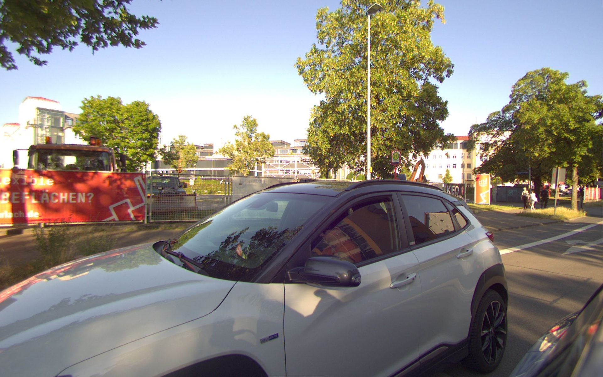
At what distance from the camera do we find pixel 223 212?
2.63m

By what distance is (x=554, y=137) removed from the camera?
22.1m

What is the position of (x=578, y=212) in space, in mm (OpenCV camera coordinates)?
(17652, 1647, 19626)

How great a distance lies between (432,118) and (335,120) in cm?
506

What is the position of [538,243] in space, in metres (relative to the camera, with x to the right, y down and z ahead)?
(7.03, 1.65, 9.08)

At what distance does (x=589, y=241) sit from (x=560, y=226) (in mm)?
5114

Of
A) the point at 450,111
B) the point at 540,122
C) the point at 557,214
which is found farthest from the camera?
the point at 540,122

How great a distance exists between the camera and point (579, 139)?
20965 mm

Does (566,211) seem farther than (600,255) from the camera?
Yes

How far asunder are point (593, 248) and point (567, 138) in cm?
1995

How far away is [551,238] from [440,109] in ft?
24.4

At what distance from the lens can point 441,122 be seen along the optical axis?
18.0 metres

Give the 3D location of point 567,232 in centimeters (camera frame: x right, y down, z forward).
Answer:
(1024, 172, 1182)

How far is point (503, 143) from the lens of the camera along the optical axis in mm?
41161

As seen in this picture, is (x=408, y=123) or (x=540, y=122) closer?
(x=408, y=123)

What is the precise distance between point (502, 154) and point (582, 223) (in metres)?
25.7

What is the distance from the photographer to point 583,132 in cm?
1992

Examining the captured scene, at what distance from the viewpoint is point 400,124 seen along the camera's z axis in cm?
1824

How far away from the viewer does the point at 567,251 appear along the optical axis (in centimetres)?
787

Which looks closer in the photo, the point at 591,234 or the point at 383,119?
the point at 591,234

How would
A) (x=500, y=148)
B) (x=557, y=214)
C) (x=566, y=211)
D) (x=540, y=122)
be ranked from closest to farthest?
(x=557, y=214)
(x=566, y=211)
(x=540, y=122)
(x=500, y=148)

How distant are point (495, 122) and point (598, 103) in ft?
72.8

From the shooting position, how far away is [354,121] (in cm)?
1630
